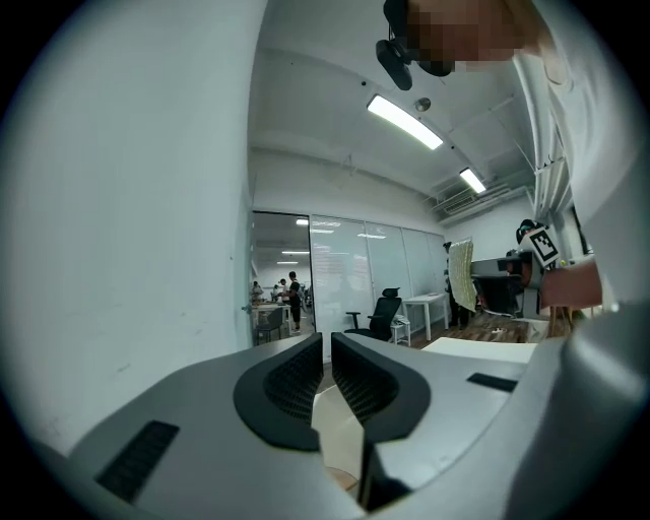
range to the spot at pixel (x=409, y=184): 10.4 feet
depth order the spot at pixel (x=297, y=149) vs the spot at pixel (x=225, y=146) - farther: the spot at pixel (x=297, y=149)
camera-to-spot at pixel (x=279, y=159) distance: 8.0 feet
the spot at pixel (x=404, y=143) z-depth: 7.2 feet
